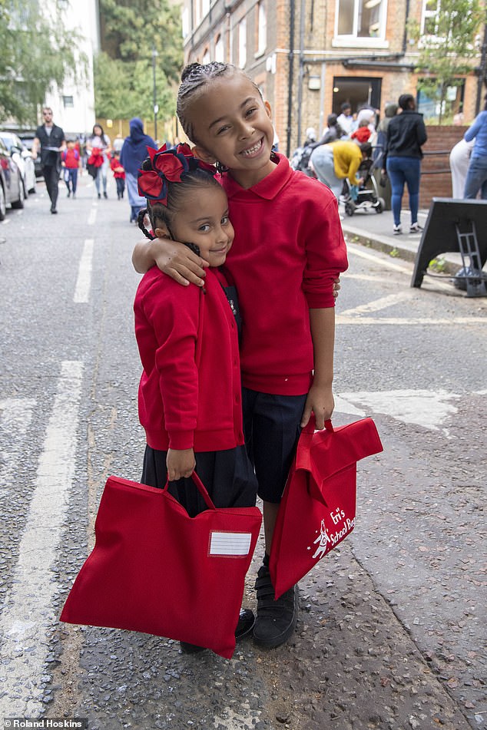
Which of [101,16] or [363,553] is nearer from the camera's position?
[363,553]

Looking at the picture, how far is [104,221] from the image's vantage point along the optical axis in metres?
12.9

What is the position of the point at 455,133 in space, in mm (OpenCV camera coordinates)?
(4002, -4387, 12719)

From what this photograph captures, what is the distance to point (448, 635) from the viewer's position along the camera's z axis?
202 centimetres

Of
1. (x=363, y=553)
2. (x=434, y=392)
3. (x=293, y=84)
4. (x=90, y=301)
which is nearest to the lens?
(x=363, y=553)

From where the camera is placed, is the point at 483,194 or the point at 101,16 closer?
the point at 483,194

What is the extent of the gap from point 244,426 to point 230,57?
30176 millimetres

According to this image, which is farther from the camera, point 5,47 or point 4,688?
point 5,47

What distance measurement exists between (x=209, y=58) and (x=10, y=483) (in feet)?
115

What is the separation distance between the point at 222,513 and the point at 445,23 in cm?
1265

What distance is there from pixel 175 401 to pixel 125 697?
32.5 inches

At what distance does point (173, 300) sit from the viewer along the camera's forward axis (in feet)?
5.39

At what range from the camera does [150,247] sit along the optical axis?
1.75 metres

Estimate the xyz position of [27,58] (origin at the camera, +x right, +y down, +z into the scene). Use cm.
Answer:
(-1078, -1528, 3353)

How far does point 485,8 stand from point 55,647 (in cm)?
1130

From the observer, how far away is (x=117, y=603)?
5.65ft

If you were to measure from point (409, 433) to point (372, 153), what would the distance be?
441 inches

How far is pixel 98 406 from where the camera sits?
3.84 m

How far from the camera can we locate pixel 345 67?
2236 centimetres

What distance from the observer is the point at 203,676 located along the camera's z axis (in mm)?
1886

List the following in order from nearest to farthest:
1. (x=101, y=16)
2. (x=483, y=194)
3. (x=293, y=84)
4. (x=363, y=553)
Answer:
(x=363, y=553)
(x=483, y=194)
(x=293, y=84)
(x=101, y=16)

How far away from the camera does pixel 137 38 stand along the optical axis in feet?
183

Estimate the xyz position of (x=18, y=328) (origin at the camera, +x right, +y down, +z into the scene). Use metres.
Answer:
(-1.84, -0.30, 5.51)
